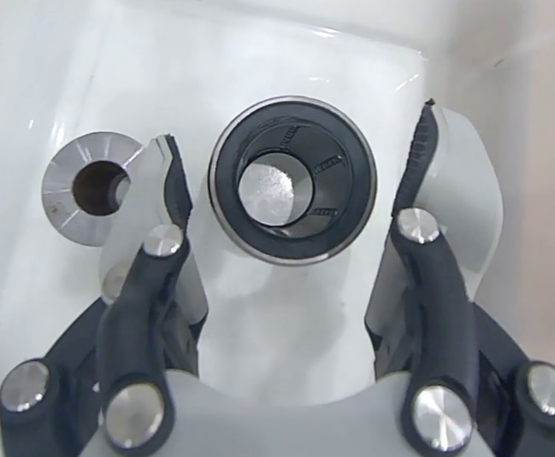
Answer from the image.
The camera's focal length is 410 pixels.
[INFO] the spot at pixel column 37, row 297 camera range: 19.0cm
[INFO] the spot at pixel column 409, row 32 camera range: 18.4cm
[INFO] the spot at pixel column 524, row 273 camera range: 12.3cm
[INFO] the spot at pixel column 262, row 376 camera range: 19.9cm
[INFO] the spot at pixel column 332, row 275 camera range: 19.9cm
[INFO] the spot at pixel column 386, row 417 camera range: 6.4cm
